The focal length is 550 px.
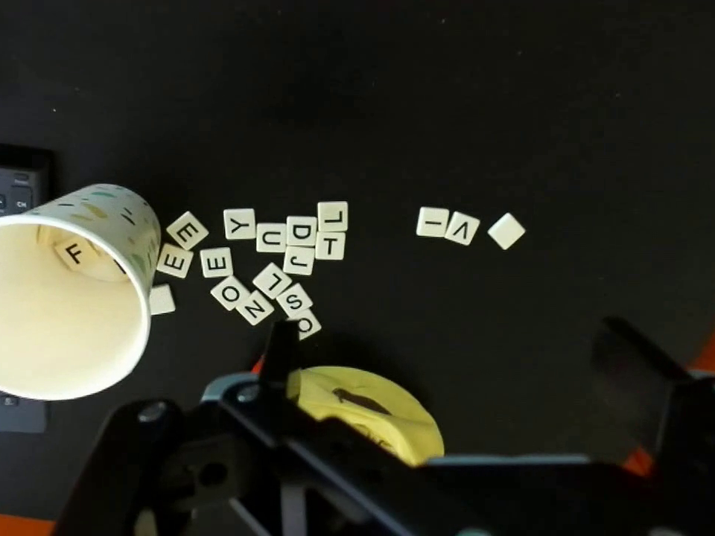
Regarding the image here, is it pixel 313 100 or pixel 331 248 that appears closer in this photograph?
pixel 313 100

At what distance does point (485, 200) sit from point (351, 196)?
0.089 metres

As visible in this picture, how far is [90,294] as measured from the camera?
1.003ft

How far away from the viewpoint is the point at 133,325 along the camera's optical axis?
265 mm

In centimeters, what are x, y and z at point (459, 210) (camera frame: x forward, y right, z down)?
(35.7, 6.6, -3.8)

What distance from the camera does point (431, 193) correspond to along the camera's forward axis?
350 millimetres

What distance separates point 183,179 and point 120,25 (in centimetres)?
8.7

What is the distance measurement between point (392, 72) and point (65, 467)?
1.171 feet

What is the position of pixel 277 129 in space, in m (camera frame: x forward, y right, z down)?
(0.322, -0.047, -0.082)

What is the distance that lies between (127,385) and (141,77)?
20.4cm

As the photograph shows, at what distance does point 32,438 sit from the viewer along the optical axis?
380 millimetres

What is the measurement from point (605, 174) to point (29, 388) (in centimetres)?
35.1

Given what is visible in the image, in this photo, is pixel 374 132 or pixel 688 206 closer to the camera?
pixel 374 132

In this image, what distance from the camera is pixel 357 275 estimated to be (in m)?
0.366

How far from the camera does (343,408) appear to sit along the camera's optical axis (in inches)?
13.63

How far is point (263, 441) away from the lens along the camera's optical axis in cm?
9.9

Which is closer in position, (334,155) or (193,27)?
(193,27)

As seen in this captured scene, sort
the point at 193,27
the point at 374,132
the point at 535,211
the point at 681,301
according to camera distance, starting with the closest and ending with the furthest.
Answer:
1. the point at 193,27
2. the point at 374,132
3. the point at 535,211
4. the point at 681,301

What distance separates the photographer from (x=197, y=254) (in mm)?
345

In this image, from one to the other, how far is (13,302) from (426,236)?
0.237 m

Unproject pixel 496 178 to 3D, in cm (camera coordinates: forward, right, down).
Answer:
(35.3, 8.9, -5.8)

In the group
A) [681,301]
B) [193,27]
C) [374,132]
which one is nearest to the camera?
[193,27]

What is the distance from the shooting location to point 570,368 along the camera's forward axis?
420mm
